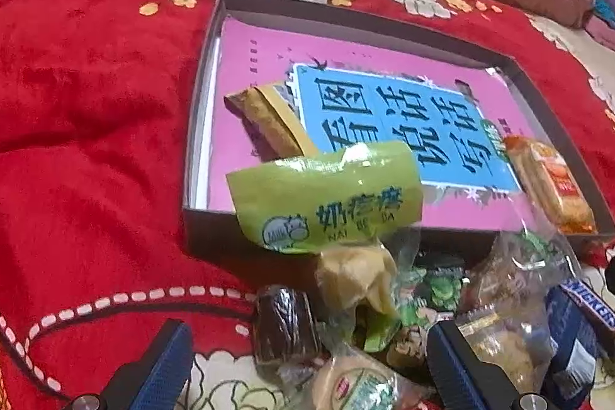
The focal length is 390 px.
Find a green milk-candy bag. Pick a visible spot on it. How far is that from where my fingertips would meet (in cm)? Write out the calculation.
Where the fingertips would meet: at (313, 324), depth ≈ 13.1 cm
Green milk-candy bag: at (328, 198), depth ≈ 15.5 cm
Forward = object depth - fingertip depth = 15.5 - 13.1 = 2.4 cm
Right of the fingertips ≈ 0.6 cm
Down from the fingertips ≈ -4.5 cm
Total distance = √(forward² + right² + down²) = √(2.4² + 0.6² + (-4.5)²) = 5.1 cm
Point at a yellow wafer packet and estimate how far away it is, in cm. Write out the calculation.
Position in the image: (269, 119)
Edge pixels: (261, 135), (290, 107)
Size in pixels = √((290 - 261)² + (135 - 107)²) = 40 px
Actual size ≈ 2.3 cm
Depth = focal length · actual size / size in pixels = 390 · 2.3 / 40 = 22.4 cm
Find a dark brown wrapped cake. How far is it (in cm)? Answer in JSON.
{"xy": [284, 327], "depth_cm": 15.1}
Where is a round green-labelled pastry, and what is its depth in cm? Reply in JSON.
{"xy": [359, 399], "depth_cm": 13.8}
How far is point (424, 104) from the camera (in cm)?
29.4
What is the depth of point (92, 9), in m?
0.261
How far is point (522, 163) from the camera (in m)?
0.272
